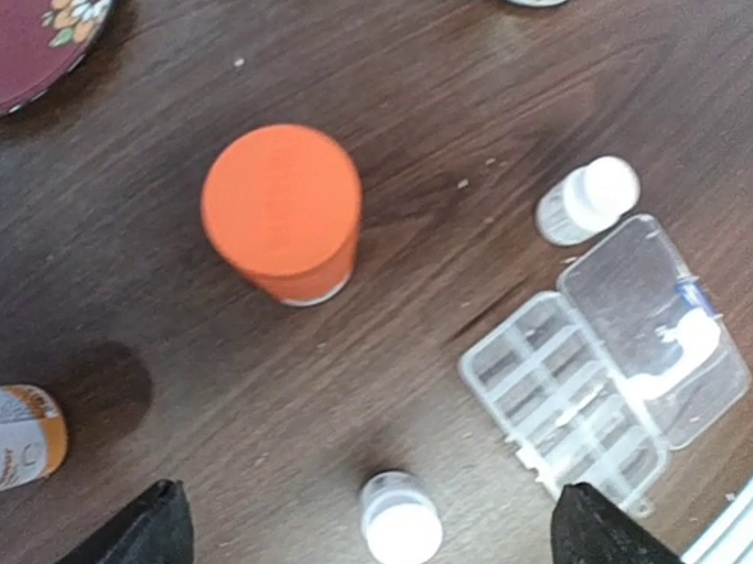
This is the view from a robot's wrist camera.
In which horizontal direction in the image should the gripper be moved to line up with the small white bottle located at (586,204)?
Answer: right
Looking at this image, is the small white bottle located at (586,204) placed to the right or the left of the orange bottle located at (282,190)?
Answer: right
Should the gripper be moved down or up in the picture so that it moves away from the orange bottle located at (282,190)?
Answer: down
